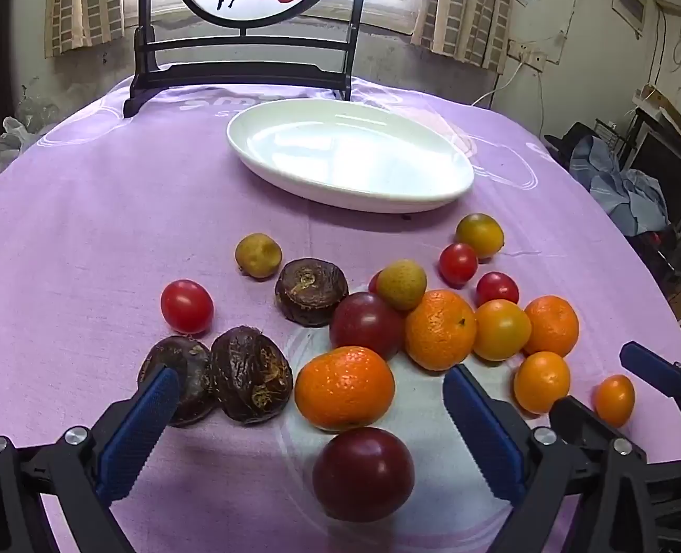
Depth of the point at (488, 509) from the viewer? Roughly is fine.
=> 119mm from the camera.
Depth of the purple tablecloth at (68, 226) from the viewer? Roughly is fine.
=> 194mm from the camera.
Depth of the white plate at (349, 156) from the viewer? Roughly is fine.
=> 331mm from the camera.
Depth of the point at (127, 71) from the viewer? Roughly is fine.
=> 811mm from the camera.
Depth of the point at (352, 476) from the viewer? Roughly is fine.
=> 99mm from the camera.
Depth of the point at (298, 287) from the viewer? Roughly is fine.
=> 177mm from the camera.
